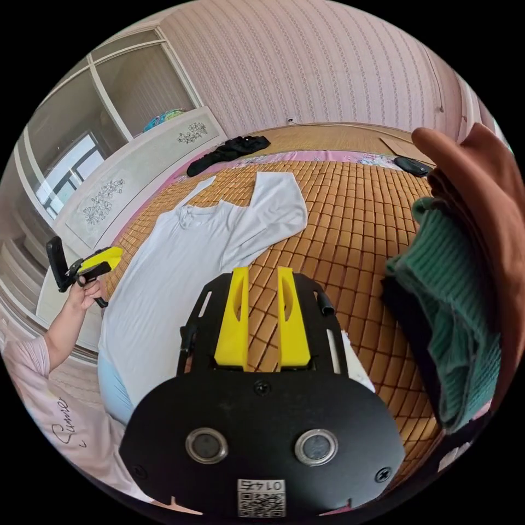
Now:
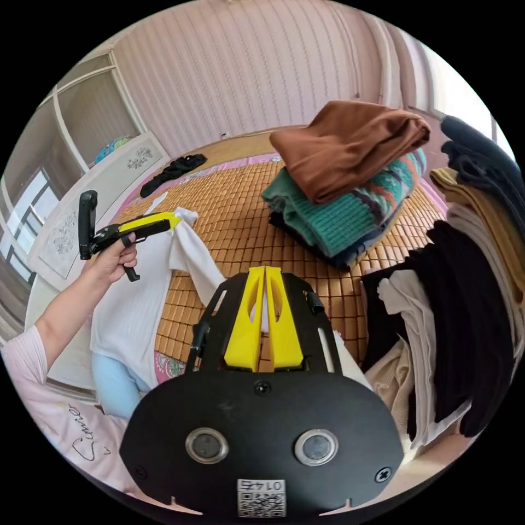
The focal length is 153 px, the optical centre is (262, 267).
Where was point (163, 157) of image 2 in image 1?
[219, 135]
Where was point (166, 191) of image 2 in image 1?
[215, 174]
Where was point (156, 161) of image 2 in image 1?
[211, 138]
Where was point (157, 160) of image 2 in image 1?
[213, 137]
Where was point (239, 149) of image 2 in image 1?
[312, 138]
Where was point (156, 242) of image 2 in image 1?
[185, 249]
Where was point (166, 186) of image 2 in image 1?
[216, 168]
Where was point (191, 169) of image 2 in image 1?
[249, 153]
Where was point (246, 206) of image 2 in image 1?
[332, 233]
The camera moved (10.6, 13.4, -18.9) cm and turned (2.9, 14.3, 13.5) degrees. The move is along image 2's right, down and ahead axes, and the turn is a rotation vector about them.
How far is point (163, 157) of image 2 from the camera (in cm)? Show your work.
Match in image 1: (219, 135)
Lens distortion: too large to triangulate
Depth by eye ≈ 141.1 cm
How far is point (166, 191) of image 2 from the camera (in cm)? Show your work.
Match in image 1: (215, 174)
Lens distortion: too large to triangulate
Depth by eye ≈ 84.9 cm
